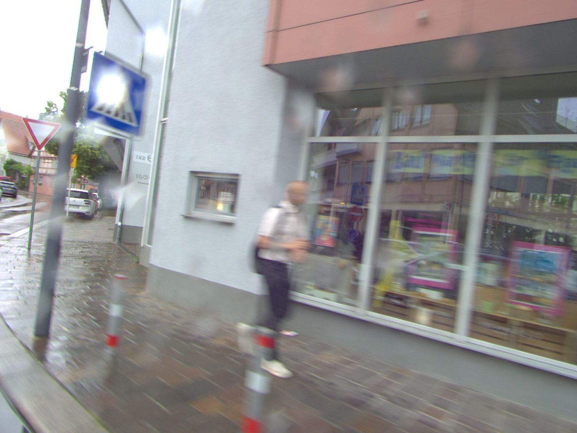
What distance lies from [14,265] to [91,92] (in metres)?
5.06

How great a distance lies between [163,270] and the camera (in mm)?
5782

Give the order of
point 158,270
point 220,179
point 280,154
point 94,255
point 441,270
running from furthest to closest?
point 94,255 > point 158,270 > point 220,179 > point 280,154 > point 441,270

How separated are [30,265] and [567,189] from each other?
8.94 meters

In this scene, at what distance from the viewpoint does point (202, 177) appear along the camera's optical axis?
5.63m

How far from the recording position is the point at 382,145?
4.45 meters

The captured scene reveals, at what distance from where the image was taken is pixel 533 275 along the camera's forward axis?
3771mm

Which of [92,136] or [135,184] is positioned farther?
[135,184]

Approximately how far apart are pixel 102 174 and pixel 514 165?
36216 mm

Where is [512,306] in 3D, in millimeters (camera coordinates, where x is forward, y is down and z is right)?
(3814, 939, 2419)

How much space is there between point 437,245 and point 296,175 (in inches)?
82.2

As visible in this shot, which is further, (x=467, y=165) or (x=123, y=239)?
(x=123, y=239)

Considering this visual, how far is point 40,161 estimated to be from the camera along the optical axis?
181ft

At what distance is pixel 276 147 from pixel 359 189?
28.5 ft

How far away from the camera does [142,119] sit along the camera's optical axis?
4.48 meters

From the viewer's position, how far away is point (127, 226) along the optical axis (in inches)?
483

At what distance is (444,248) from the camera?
434cm

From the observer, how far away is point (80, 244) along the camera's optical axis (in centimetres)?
1091

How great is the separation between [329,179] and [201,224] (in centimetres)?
396

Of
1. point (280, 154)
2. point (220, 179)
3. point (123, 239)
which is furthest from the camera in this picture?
point (123, 239)

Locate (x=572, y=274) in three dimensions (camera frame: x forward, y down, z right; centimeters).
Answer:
(372, 59, 299)

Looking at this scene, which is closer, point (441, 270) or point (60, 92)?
point (60, 92)

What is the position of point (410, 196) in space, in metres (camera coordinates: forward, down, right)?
(7.09, -0.38, 2.43)
